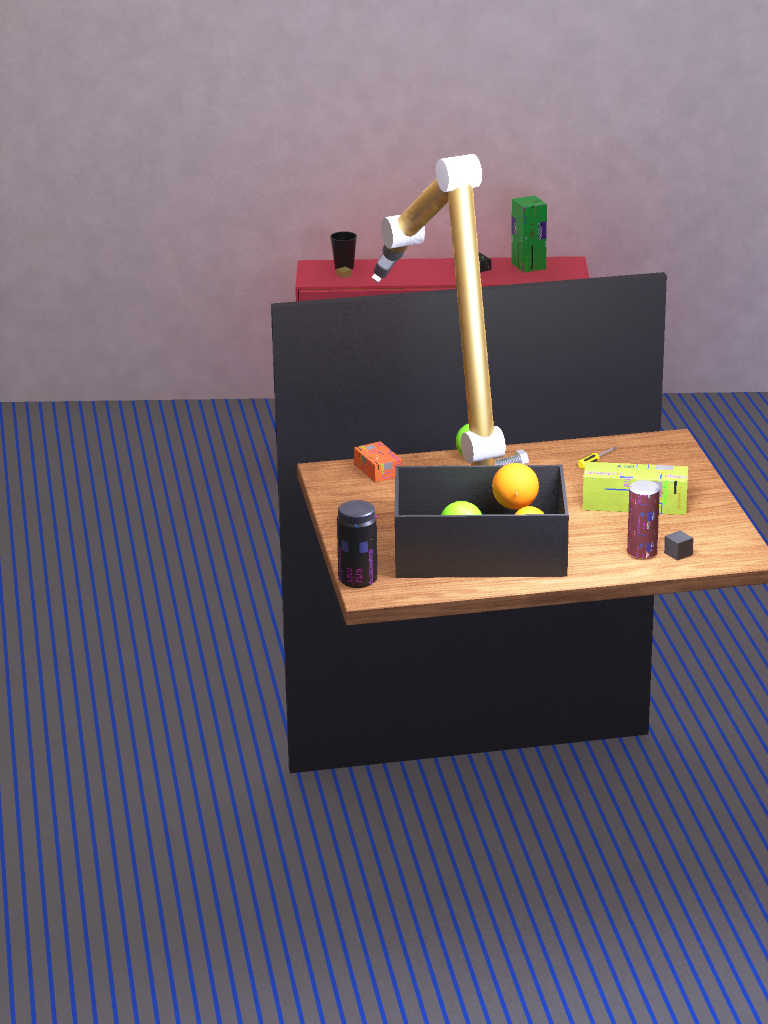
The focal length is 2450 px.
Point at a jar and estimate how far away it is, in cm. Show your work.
Pixel: (357, 544)
Edges: (356, 500), (358, 587)
Apparent size = √((358 − 356)² + (587 − 500)²) = 87 px
True size ≈ 15.1 cm
Distance = focal length × true size / apparent size = 2450 × 15.1 / 87 = 425.2 cm
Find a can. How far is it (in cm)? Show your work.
Pixel: (643, 519)
Edges: (641, 559), (644, 480)
Apparent size = √((644 − 641)² + (559 − 480)²) = 79 px
True size ≈ 14.2 cm
Distance = focal length × true size / apparent size = 2450 × 14.2 / 79 = 440.4 cm
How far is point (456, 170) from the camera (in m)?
4.297
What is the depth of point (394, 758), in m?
5.295
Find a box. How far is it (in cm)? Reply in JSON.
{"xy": [617, 482], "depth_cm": 446.3}
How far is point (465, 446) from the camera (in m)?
4.457
